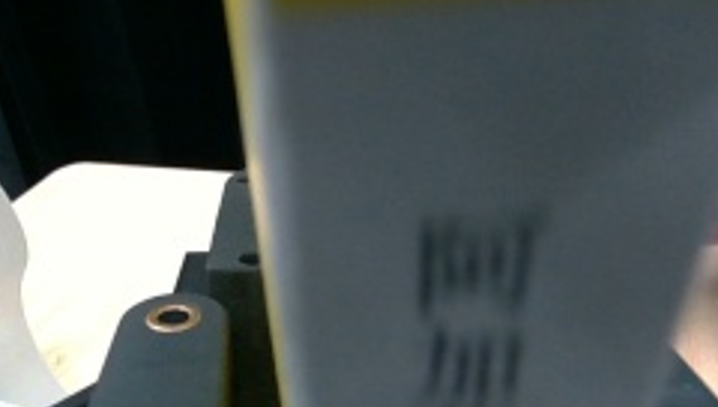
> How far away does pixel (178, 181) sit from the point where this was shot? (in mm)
About 553 mm.
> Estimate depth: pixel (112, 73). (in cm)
About 130.6 cm.
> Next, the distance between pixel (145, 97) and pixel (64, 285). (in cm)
About 94.0 cm.
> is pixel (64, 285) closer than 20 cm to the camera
No.
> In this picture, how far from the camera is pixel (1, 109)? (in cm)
About 130.2 cm.
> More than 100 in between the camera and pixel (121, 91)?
No.
